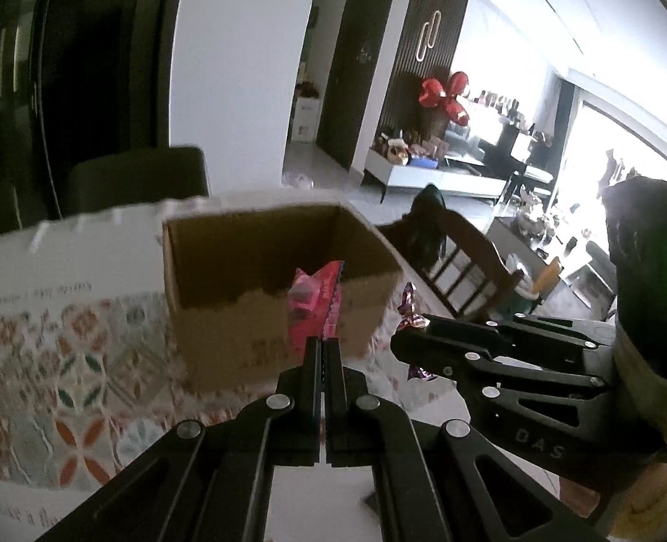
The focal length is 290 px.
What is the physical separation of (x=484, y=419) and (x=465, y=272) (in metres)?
0.631

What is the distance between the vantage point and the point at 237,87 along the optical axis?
107.9cm

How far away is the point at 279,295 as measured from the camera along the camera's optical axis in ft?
0.771

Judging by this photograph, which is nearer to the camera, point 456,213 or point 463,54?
point 456,213

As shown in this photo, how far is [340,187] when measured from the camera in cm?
260.0

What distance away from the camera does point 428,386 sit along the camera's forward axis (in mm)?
371

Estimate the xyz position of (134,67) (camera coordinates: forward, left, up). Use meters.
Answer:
(0.857, 0.923, 0.966)

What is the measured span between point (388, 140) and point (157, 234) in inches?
87.70

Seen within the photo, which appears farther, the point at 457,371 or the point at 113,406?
the point at 113,406

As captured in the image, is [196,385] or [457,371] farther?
[196,385]

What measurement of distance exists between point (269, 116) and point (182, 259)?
3.954 ft

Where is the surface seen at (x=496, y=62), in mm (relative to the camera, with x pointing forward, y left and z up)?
(2228, -1875, 2351)

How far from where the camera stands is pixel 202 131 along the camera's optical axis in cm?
114.3

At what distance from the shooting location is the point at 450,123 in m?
2.442

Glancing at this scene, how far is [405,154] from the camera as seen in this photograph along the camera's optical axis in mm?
2241

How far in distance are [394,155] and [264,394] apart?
2289 mm

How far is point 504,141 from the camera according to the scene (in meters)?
2.981
